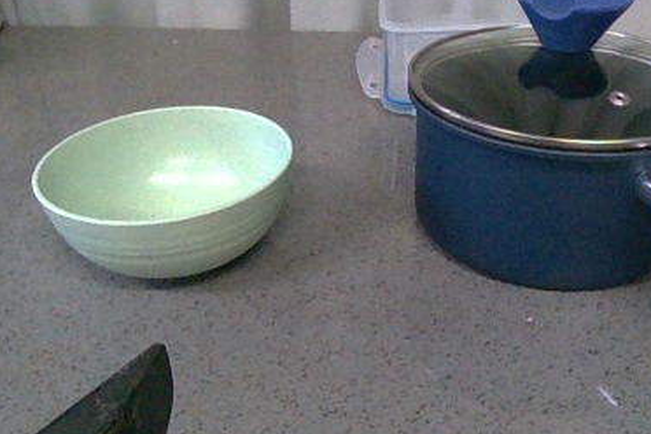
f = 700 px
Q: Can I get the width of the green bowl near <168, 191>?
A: I'd say 0.125 m.
